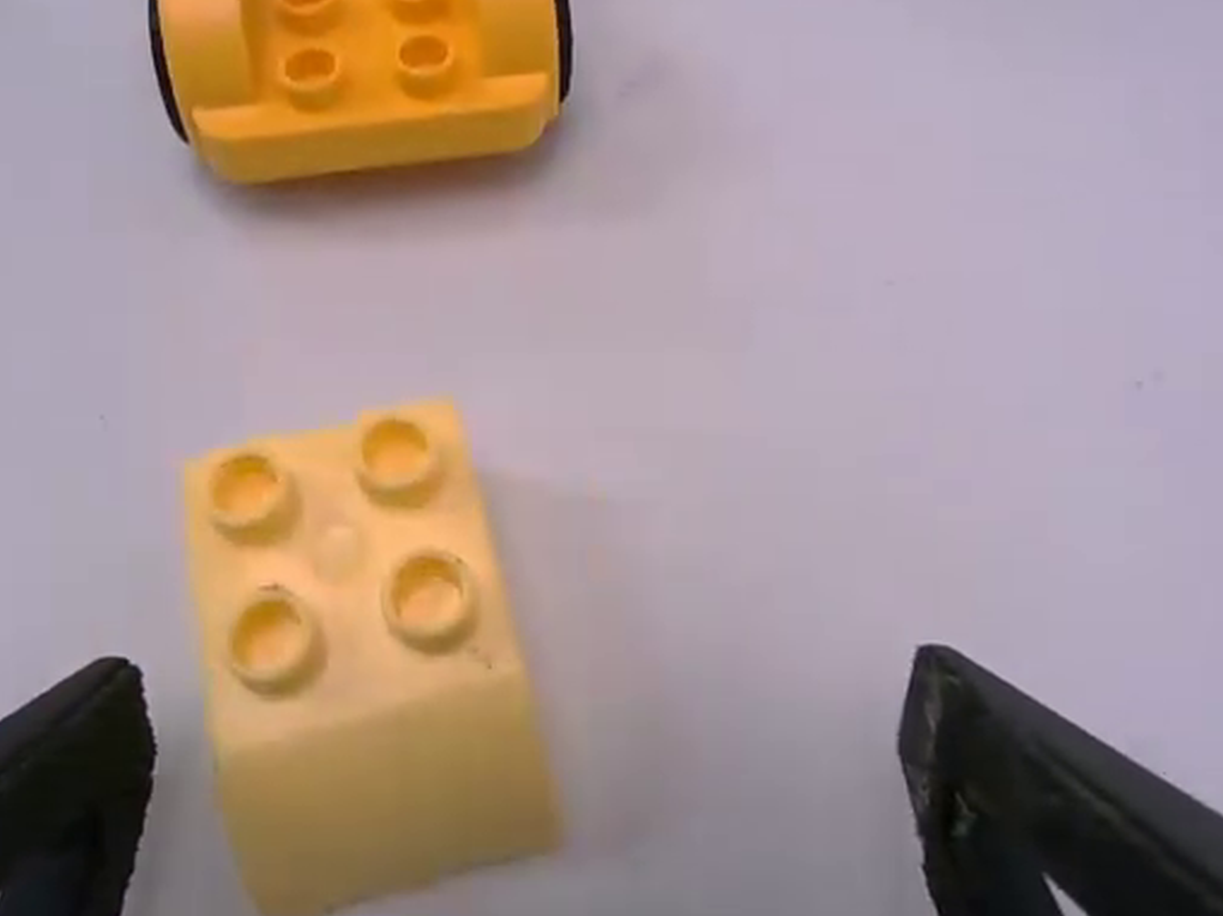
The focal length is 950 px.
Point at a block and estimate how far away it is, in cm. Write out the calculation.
Position in the image: (380, 761)
Opposite edges: (206, 698), (511, 622)
Size in the image = √((511 − 206)² + (698 − 622)²) = 314 px
Physical size ≈ 3.0 cm
Distance from the camera = focal length × physical size / size in the image = 950 × 3.0 / 314 = 9.1 cm
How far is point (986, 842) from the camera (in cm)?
8.1
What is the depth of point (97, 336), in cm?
13.7
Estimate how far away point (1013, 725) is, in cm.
7.4
